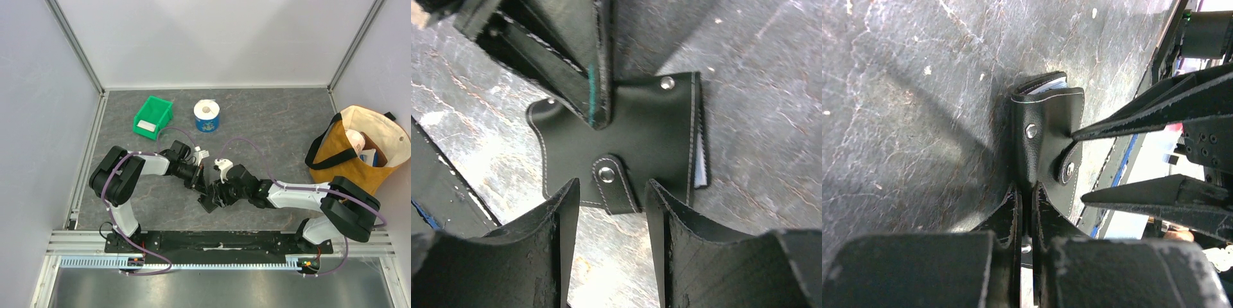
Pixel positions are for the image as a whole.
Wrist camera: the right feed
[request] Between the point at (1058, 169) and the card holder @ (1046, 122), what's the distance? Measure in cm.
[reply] The distance is about 4.4 cm.
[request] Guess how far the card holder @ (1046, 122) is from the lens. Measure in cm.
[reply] Close to 12.8 cm.
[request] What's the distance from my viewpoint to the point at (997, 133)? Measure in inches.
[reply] 5.1 in.
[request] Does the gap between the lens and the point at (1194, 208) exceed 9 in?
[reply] Nope.
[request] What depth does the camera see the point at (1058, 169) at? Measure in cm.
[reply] Approximately 16.2 cm.
